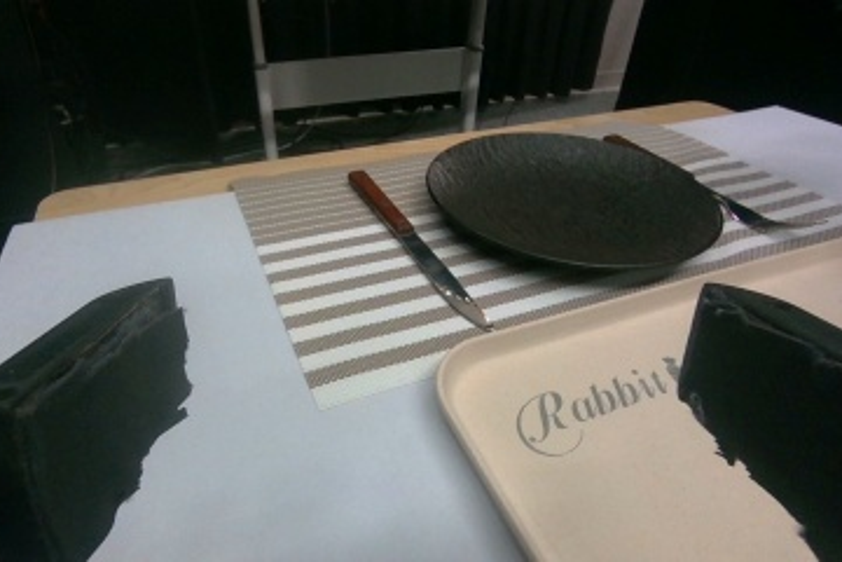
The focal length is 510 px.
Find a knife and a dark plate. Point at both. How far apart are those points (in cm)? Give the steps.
Knife: at (375, 197), depth ~ 38.8 cm
Dark plate: at (571, 200), depth ~ 38.8 cm
Offset across the image ~ 15.0 cm
Depth offset = 38.8 - 38.8 = 0.0 cm
Distance = sqrt(offset across the image**2 + depth offset**2) = sqrt(15.0**2 + 0.0**2) = 15.0 cm
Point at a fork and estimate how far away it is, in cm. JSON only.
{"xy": [747, 216], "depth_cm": 39.0}
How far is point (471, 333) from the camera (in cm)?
28.2
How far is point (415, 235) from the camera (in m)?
0.352
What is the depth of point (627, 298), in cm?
28.6
